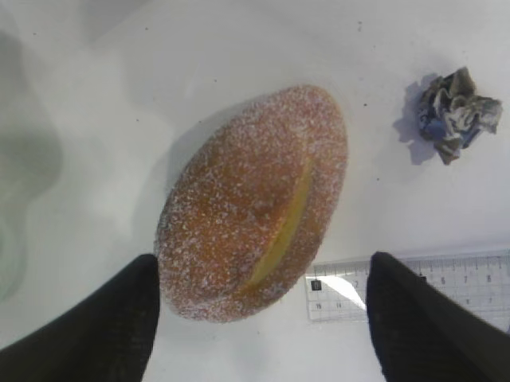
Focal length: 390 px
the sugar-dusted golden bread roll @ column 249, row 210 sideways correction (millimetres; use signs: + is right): -5
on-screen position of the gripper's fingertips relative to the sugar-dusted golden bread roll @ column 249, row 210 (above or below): below
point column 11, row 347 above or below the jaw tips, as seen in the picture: below
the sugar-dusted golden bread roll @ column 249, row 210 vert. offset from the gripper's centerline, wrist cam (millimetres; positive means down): -13
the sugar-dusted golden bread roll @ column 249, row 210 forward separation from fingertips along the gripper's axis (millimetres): 22
